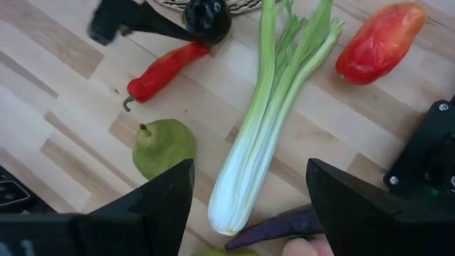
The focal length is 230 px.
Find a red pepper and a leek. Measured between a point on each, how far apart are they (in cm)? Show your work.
Red pepper: pixel (146, 85), depth: about 30.9 cm
Leek: pixel (289, 62), depth: about 28.5 cm
Gap across the image: about 18.7 cm
Depth gap = 30.9 - 28.5 = 2.4 cm
Distance = sqrt(gap across the image^2 + depth gap^2) = sqrt(18.7^2 + 2.4^2) = 18.9 cm
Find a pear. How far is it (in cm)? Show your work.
Pixel: (165, 146)
Edges: (133, 158), (189, 129)
Size in pixels = sqrt((189 - 133)^2 + (158 - 129)^2) = 63 px
True size: about 7.5 cm
Depth = focal length * true size / size in pixels = 230 * 7.5 / 63 = 27.4 cm
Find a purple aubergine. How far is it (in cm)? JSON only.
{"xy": [296, 222], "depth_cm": 28.0}
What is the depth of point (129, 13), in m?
0.204
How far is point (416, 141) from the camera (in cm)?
27.6
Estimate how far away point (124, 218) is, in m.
0.054
